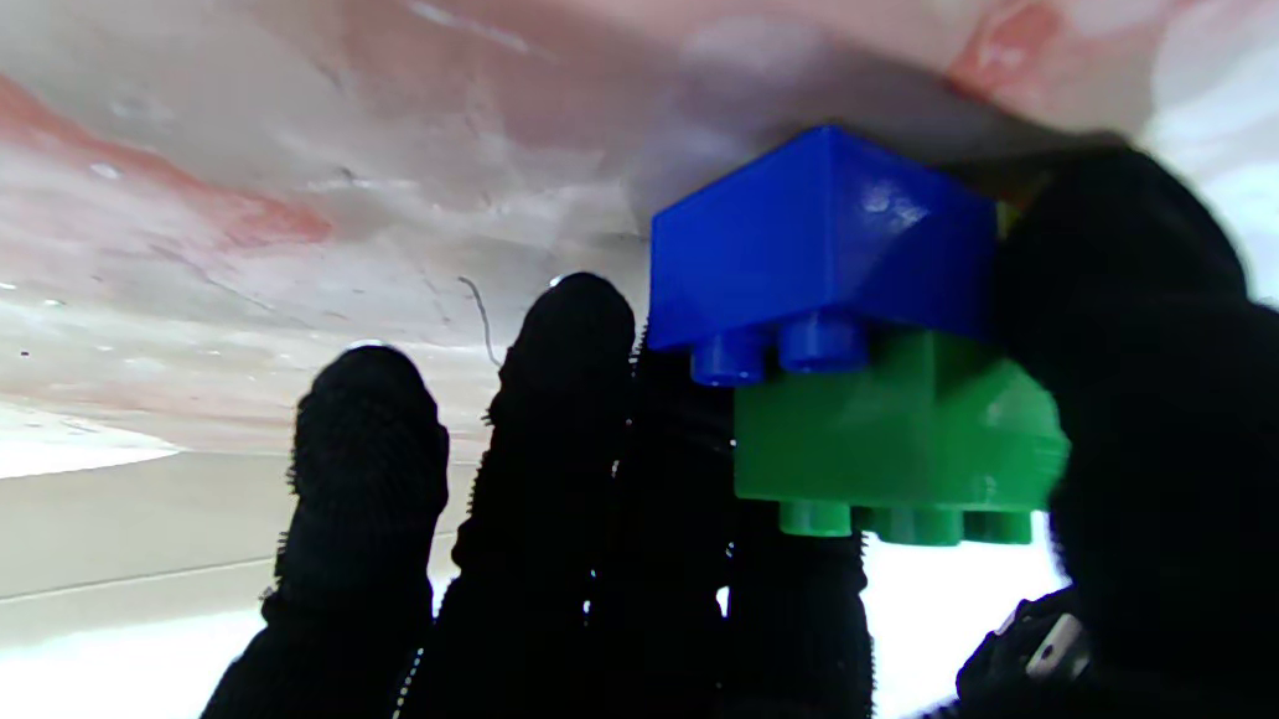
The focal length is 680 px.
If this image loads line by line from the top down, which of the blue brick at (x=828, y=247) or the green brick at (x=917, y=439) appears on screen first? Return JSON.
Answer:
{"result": "the blue brick"}
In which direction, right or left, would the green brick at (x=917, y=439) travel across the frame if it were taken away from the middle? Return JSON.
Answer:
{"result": "right"}
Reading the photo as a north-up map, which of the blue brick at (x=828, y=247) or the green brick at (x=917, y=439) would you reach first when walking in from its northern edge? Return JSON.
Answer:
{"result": "the blue brick"}
